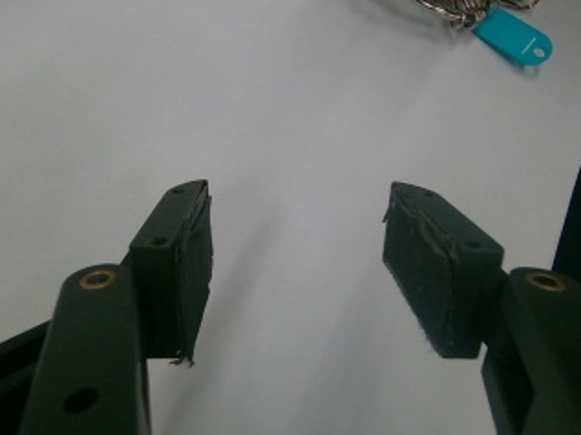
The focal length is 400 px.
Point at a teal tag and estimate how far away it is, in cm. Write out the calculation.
Pixel: (514, 39)
Endpoints: (484, 20), (546, 58)
Size in pixels = √((546 − 484)² + (58 − 20)²) = 73 px
Actual size ≈ 4.3 cm
Distance from the camera = focal length × actual size / size in pixels = 400 × 4.3 / 73 = 23.6 cm
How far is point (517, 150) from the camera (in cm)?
21.0
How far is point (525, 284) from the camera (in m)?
0.072
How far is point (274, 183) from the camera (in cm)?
17.3
